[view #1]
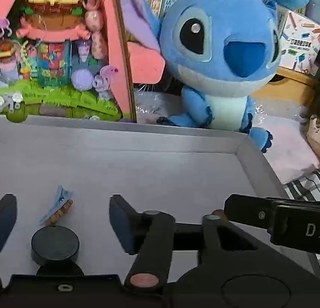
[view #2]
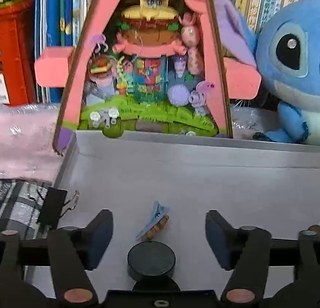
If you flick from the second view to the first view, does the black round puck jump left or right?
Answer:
left
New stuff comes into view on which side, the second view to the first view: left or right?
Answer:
right
